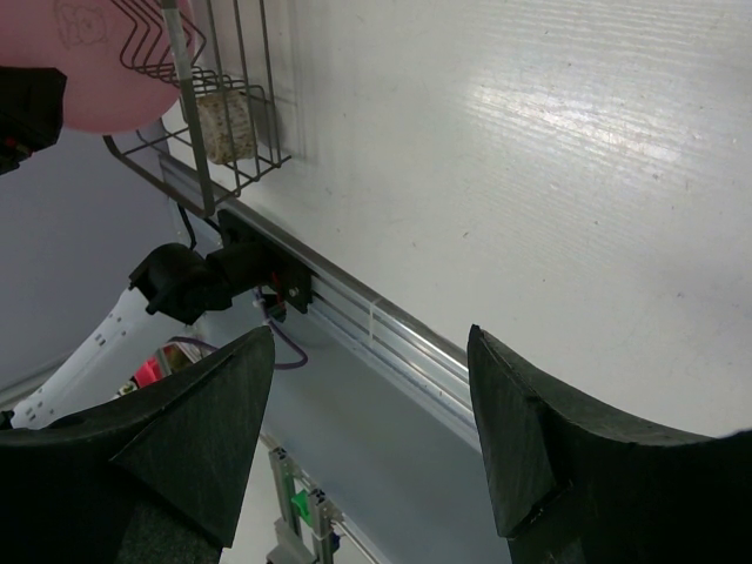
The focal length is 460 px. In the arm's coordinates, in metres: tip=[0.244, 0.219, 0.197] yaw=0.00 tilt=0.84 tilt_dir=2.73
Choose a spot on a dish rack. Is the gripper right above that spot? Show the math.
Dish rack: at (186, 64)
Spot straight below the gripper: (616, 187)
Gap right in the picture ≈ -0.275 m
Gap up in the picture ≈ 0.050 m
Picture right, in the arm's axes = (cos(yaw), sin(yaw)) = (cos(0.00), sin(0.00)) = (1.000, 0.000)
Picture up, in the arm's axes = (-sin(yaw), cos(yaw)) = (0.000, 1.000)
Move = gap right · picture right + gap up · picture up = -0.275 · (1.000, 0.000) + 0.050 · (0.000, 1.000) = (-0.275, 0.050) m
Goal = tip + move = (0.244, 0.219) + (-0.275, 0.050) = (-0.031, 0.269) m
Length of the move = √((-0.275)² + 0.050²) = 0.280 m
Lined up (within 0.02 m)? 0.280 ≥ 0.02, so no
